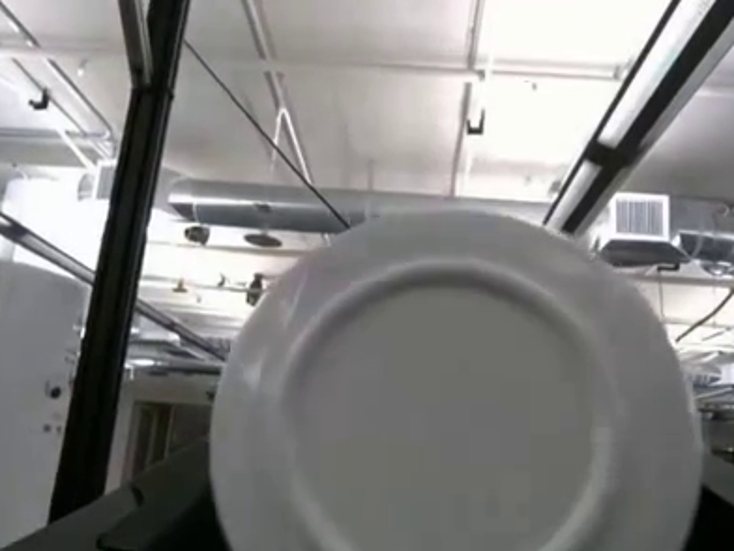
The separation between the fingertips and the white lid at (455, 437) measures 5.0 centimetres.
